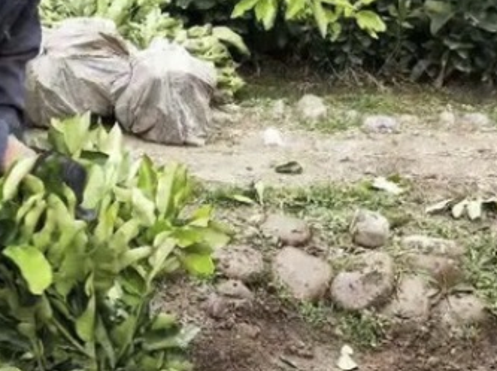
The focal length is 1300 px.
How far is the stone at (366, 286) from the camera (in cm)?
418.8
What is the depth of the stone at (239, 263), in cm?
425.0
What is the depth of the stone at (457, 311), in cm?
413.7
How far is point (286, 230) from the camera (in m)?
4.383
